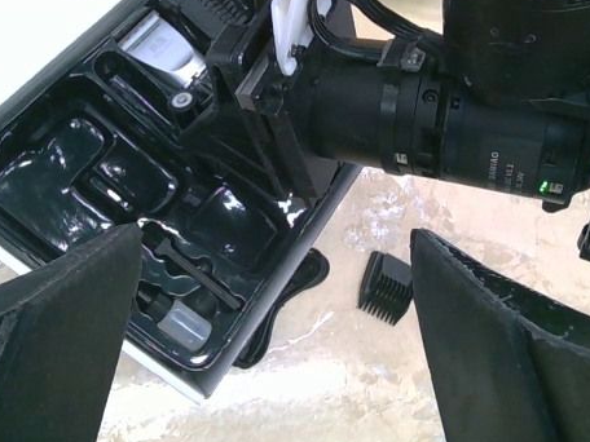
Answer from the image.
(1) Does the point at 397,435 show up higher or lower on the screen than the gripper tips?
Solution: lower
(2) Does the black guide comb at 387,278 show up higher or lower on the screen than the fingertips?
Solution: lower
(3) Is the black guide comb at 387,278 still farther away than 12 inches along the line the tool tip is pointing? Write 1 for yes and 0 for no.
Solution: 0
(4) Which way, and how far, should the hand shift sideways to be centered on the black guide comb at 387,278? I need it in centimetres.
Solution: right by 8.3
